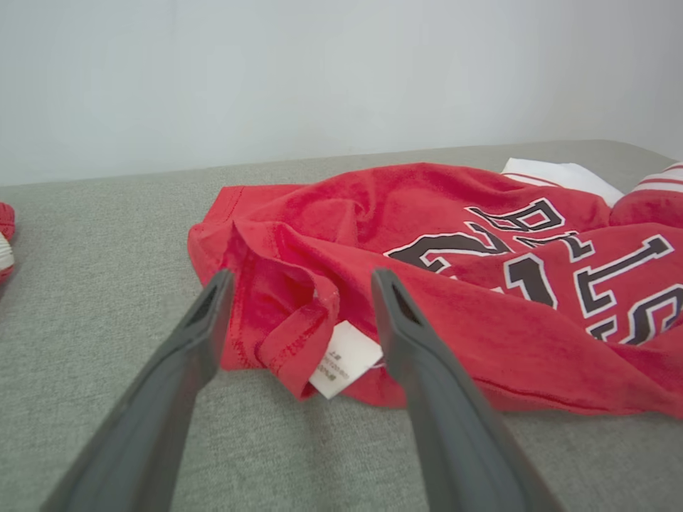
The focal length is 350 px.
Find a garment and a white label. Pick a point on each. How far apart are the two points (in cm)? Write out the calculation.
Garment: pixel (580, 294), depth ≈ 18.8 cm
White label: pixel (353, 350), depth ≈ 14.5 cm
Gap in the image plane ≈ 13.5 cm
Depth gap = 18.8 − 14.5 = 4.3 cm
Distance = √(gap in the image plane² + depth gap²) = √(13.5² + 4.3²) = 14.2 cm
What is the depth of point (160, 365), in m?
0.073
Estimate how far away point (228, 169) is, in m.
0.354
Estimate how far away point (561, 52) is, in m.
0.572
